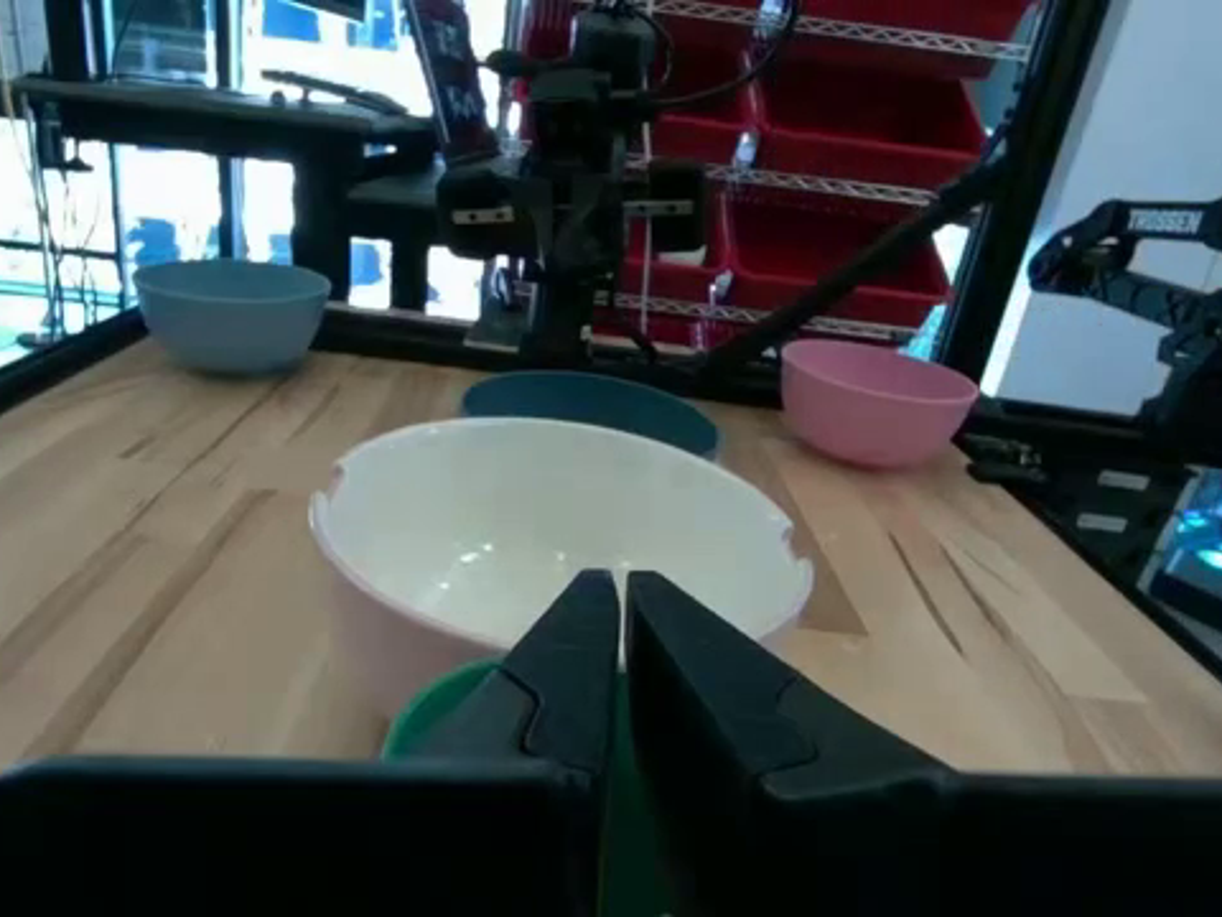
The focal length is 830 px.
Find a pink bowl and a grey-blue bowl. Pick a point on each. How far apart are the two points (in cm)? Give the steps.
Pink bowl: at (874, 403), depth ≈ 59.6 cm
Grey-blue bowl: at (230, 309), depth ≈ 60.6 cm
Offset in the image plane ≈ 47.6 cm
Depth offset = 60.6 - 59.6 = 1.0 cm
Total distance = √(offset in the image plane² + depth offset²) = √(47.6² + 1.0²) = 47.6 cm
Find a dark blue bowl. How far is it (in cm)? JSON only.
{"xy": [591, 398], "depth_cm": 57.1}
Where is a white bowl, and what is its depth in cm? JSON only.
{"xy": [472, 508], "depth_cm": 37.6}
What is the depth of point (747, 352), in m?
0.751
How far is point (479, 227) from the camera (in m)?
0.603
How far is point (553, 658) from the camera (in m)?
0.077
